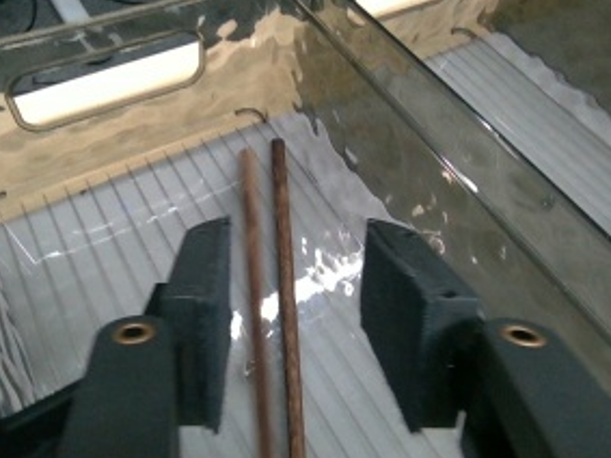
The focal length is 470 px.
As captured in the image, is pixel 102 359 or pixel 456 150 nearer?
pixel 102 359

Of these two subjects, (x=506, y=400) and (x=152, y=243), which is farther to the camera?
(x=152, y=243)

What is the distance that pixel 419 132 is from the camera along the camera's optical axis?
16.8 cm

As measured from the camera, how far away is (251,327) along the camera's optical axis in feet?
0.640

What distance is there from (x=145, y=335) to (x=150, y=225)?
0.496 feet

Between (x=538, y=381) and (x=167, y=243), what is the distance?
17.2 centimetres

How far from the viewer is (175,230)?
21.2 centimetres

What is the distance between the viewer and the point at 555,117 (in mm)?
300

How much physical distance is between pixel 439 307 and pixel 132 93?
6.98 inches

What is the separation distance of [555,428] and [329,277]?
158mm

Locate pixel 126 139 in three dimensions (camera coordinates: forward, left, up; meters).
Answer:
(0.218, 0.086, 0.043)

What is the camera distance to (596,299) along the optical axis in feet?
0.539

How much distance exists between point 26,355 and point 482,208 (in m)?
0.175

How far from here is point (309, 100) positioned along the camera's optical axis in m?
0.215

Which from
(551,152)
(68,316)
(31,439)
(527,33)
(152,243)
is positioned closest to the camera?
(31,439)

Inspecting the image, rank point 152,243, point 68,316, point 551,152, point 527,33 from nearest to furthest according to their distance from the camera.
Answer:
point 68,316 < point 152,243 < point 551,152 < point 527,33

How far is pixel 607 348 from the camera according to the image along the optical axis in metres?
0.133

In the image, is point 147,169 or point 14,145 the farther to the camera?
point 147,169

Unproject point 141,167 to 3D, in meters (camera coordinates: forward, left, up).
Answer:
(0.225, 0.081, 0.030)

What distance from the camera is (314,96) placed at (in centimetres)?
21.1

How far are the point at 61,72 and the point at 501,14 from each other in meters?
0.286

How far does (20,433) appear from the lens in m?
0.059

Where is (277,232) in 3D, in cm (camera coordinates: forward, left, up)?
(21.7, 1.4, -0.2)
